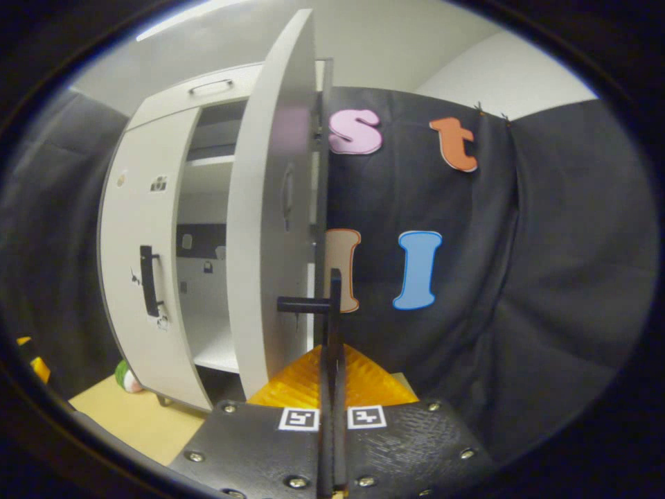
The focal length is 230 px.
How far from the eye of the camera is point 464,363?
79.8 cm

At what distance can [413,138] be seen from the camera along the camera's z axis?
700 millimetres

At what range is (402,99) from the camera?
2.279ft

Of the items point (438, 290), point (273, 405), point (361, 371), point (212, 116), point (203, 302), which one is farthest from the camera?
point (438, 290)

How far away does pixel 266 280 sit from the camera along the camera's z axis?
10.0 centimetres

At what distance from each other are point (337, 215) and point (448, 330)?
0.680 metres

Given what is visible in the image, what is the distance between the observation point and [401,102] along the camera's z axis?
696 millimetres

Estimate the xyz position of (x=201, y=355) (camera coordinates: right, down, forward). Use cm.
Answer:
(-30.2, 27.5, 39.4)

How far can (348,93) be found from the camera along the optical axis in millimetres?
698

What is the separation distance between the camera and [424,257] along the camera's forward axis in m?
0.730

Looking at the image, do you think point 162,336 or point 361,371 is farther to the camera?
point 162,336

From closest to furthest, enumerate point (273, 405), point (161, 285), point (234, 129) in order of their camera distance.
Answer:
point (273, 405), point (161, 285), point (234, 129)

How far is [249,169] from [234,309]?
70 millimetres

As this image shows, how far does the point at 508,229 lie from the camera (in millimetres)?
693

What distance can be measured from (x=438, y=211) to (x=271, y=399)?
79.4 cm

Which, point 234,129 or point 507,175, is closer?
point 234,129

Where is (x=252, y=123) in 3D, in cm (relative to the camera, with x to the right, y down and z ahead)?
(-3.7, -6.7, 8.5)

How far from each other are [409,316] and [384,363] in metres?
0.261

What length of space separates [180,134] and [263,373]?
0.500 metres

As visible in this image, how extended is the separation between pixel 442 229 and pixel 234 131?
0.753m

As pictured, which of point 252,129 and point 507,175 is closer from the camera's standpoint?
point 252,129

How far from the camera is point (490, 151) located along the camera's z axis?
674 mm

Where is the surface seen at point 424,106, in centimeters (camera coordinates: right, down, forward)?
(38.7, -68.1, 69.4)
